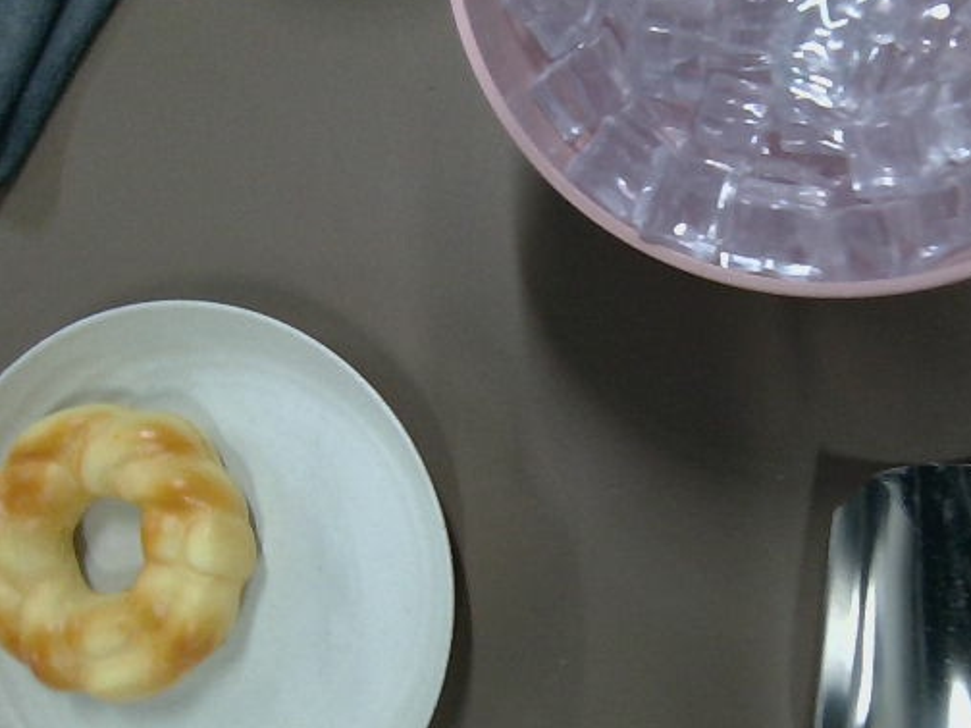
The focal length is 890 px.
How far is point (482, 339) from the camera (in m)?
0.323
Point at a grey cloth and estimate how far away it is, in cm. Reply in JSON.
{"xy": [51, 12], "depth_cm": 34.6}
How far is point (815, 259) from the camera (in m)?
0.225
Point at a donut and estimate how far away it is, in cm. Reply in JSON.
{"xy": [124, 646], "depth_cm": 31.1}
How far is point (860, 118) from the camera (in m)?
0.250
